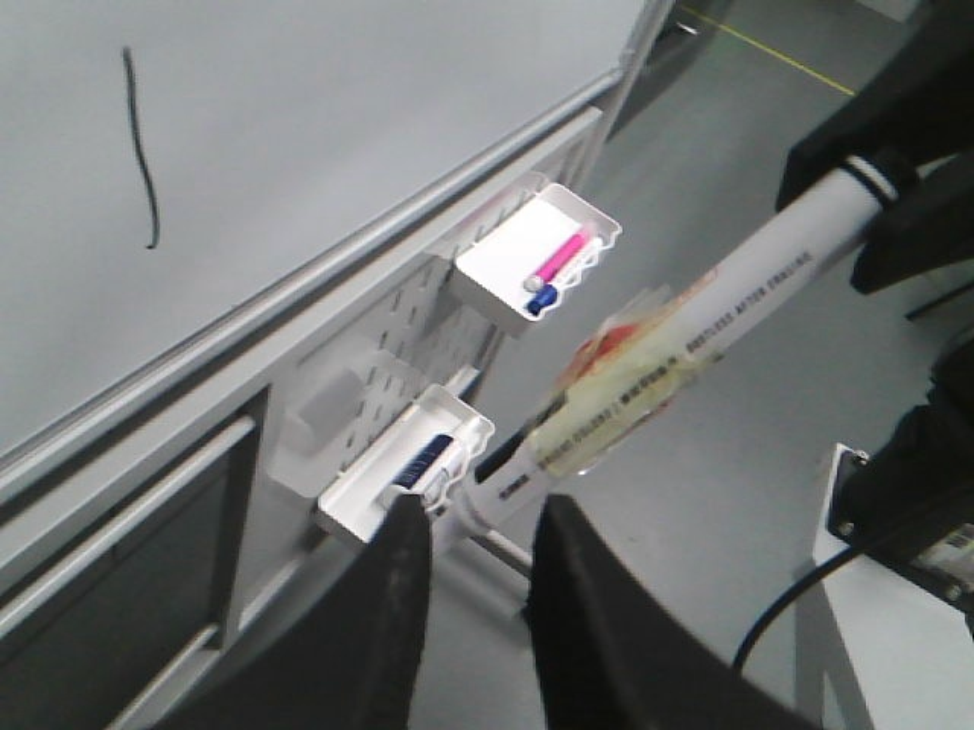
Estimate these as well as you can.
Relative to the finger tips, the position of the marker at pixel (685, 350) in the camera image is higher.
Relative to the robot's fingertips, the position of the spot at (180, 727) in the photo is lower.
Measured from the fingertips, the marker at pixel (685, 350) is 2.4 inches away.
